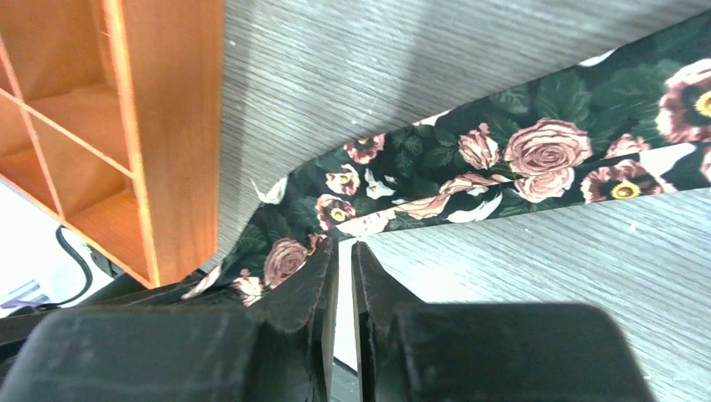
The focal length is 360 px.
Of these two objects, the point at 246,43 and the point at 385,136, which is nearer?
the point at 385,136

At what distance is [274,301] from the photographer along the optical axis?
0.274ft

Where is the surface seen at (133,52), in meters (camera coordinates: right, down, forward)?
(-0.079, -0.056, 0.130)

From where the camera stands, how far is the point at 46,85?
0.188 m

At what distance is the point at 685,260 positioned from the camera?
0.390 feet

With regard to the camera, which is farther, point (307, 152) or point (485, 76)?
point (307, 152)

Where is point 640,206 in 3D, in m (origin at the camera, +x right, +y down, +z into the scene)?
(0.095, 0.000, 0.117)

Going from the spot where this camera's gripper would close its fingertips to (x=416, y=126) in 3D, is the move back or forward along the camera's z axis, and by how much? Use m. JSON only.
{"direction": "back", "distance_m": 0.021}

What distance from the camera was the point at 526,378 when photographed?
30 mm

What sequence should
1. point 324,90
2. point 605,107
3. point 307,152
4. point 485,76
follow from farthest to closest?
point 307,152, point 324,90, point 485,76, point 605,107

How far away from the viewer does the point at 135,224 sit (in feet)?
0.806

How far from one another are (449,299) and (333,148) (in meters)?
0.091

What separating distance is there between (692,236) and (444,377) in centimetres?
13.2

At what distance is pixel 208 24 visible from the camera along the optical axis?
0.503 feet

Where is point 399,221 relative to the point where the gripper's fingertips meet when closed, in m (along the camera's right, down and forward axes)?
(0.024, -0.011, 0.008)

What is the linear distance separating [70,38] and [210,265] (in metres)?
0.161

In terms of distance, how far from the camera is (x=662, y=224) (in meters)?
0.117

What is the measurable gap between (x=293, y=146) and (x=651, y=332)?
16.5 centimetres

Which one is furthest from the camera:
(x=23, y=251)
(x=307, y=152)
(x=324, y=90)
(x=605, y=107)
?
(x=23, y=251)

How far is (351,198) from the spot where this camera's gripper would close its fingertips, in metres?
0.024

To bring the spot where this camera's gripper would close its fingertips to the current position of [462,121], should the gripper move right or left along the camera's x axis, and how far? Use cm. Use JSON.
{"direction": "right", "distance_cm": 4.0}

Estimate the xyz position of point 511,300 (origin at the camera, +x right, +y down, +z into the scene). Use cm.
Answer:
(7.1, 4.2, 15.8)

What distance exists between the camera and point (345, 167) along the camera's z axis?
6.12 inches

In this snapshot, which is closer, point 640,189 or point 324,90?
point 640,189

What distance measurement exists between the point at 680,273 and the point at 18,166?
376mm

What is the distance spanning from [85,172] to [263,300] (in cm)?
21.0

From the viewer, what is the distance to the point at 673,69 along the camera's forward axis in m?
0.091
